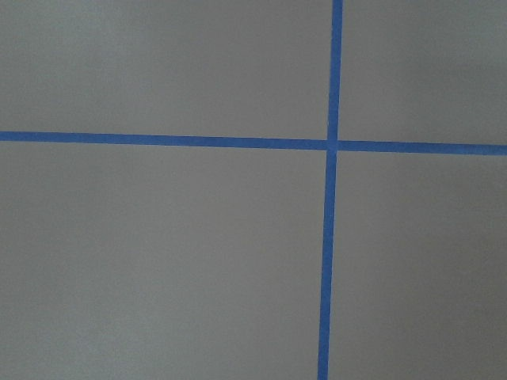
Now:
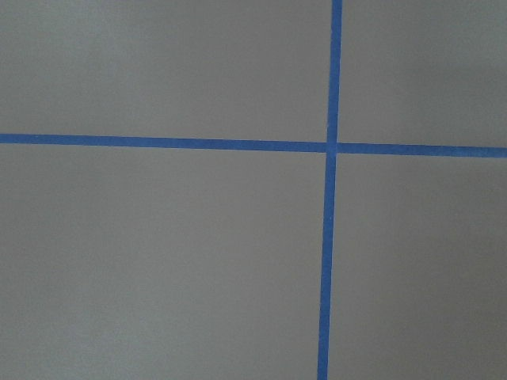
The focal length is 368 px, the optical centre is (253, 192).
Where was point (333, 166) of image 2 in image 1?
[334, 164]
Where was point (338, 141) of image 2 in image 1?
[339, 138]
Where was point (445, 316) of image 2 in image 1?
[446, 314]
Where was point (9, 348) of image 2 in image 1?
[8, 346]
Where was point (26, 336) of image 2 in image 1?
[26, 335]
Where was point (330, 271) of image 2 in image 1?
[331, 269]
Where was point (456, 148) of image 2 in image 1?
[457, 146]
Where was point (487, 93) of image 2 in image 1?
[488, 91]
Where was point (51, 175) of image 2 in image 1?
[50, 173]
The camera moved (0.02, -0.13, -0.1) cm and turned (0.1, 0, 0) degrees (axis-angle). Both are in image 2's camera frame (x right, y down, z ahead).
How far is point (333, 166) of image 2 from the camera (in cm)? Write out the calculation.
In image 1: (334, 164)
Lens distortion: small
Without the rotation = (334, 164) rotated by (-0.1, 0, 0) degrees = (334, 165)
Shift in x = 334 - 333 = 1 px, too small to triangulate
Estimated depth ≈ 35.5 cm
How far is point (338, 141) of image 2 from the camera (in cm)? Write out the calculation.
In image 1: (339, 138)
Lens distortion: small
Without the rotation = (339, 138) rotated by (-0.1, 0, 0) degrees = (339, 139)
Shift in y = 139 - 141 = -2 px, too small to triangulate
Estimated depth ≈ 35.4 cm
